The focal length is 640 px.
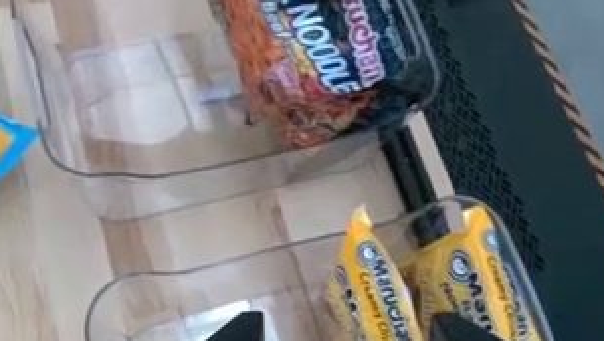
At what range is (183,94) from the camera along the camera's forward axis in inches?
20.29

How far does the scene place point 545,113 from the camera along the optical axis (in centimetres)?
160.5

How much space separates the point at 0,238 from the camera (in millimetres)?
438

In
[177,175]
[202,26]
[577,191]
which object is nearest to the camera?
[177,175]

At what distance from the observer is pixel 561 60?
1.711 meters

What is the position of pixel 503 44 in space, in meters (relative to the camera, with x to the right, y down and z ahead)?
(0.513, -0.315, 1.671)

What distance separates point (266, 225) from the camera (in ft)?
1.585

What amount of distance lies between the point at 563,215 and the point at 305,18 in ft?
4.046

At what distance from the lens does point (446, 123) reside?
850 mm

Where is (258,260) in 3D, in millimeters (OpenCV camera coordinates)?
(-33, 68, 469)

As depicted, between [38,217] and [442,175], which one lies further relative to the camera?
[442,175]

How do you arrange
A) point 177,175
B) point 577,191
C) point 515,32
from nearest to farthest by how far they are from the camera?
point 177,175 < point 577,191 < point 515,32

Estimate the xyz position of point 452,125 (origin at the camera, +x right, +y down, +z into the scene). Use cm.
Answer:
(19.7, -5.6, 85.2)

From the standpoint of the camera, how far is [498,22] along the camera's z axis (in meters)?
1.696

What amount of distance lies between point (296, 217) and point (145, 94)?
0.508ft

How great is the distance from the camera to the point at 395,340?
35.4 cm

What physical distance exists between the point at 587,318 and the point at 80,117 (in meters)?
1.257

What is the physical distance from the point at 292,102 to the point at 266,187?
3.19 inches

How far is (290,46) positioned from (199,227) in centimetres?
14.7

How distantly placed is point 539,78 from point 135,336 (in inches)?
57.19

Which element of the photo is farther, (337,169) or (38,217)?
(337,169)

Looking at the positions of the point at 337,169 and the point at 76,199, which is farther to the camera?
the point at 337,169

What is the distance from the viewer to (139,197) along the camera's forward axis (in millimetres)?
472
